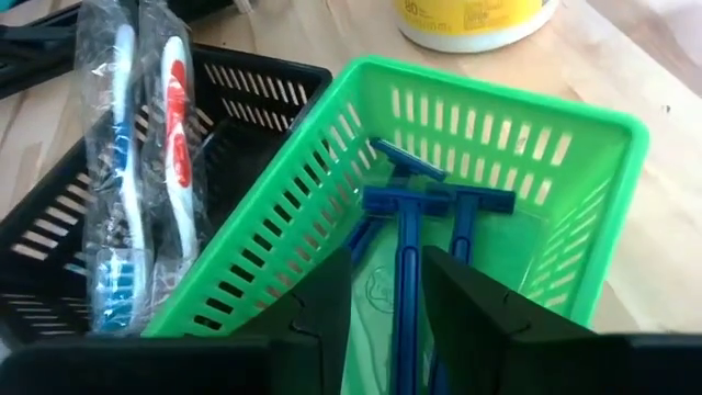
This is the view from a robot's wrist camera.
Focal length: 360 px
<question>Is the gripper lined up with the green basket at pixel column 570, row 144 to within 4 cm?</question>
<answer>No</answer>
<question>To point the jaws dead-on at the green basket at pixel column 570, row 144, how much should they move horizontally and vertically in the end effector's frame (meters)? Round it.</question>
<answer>Right 0.07 m, up 0.03 m</answer>
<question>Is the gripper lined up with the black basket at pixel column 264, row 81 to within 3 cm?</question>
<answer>No</answer>
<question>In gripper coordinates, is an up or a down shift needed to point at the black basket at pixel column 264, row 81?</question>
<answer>Up</answer>
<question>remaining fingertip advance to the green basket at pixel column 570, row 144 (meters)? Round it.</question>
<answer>0.03 m</answer>
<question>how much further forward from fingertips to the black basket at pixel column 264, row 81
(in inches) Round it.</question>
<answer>4 in</answer>
